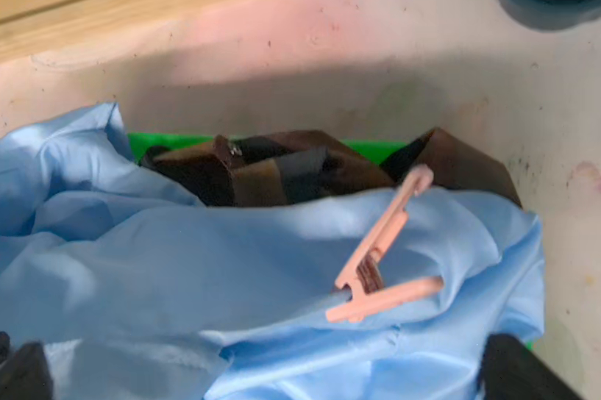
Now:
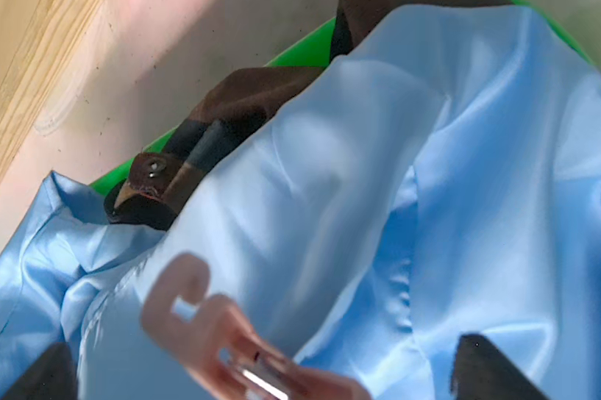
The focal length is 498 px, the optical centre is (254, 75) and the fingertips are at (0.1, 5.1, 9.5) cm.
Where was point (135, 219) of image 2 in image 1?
[179, 176]
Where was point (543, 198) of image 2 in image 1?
[499, 308]
